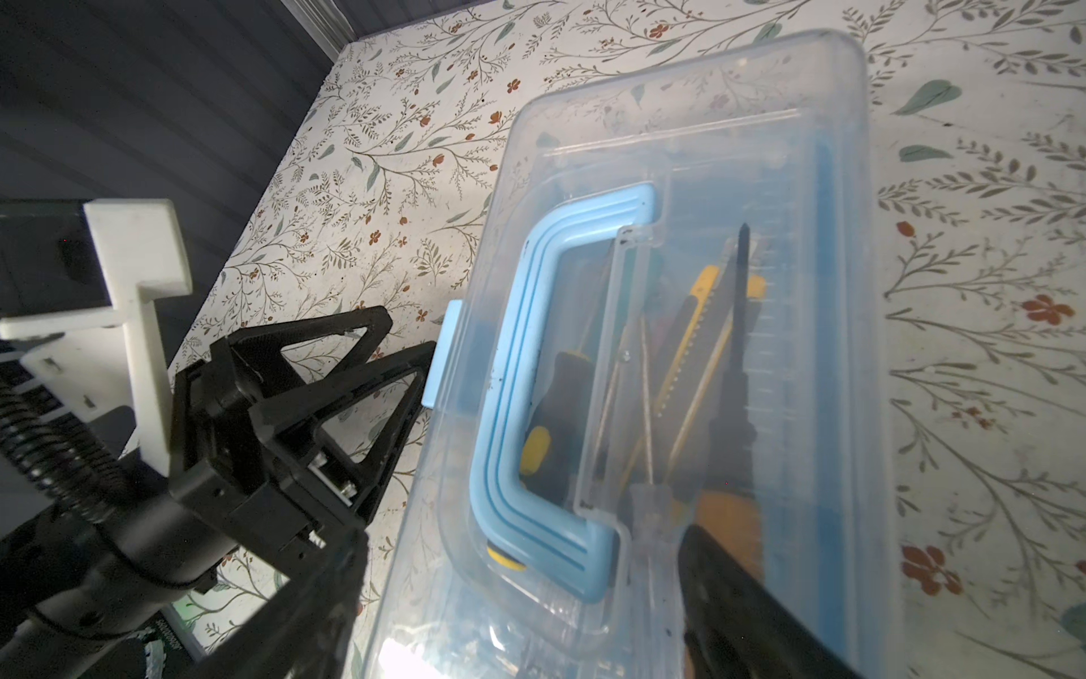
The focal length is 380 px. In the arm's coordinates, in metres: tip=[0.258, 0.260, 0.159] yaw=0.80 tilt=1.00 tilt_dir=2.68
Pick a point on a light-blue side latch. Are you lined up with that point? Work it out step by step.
Light-blue side latch: pixel (437, 358)
Going straight down, the gripper lands at: (630, 538)
Offset right in the picture ~ -0.058 m
Offset up in the picture ~ 0.072 m
Picture right, in the arm's axes = (cos(yaw), sin(yaw)) = (cos(0.80), sin(0.80)) = (0.697, 0.717)
Picture up, in the arm's axes = (-sin(yaw), cos(yaw)) = (-0.717, 0.697)
Move = offset right * picture right + offset up * picture up = -0.058 * (0.697, 0.717) + 0.072 * (-0.717, 0.697) = (-0.092, 0.009) m
Target = tip + move = (0.258, 0.260) + (-0.092, 0.009) = (0.166, 0.269) m
Distance to move = sqrt((-0.092)**2 + 0.009**2) = 0.092 m
Lined up (within 0.02 m)? 0.092 >= 0.02, so no
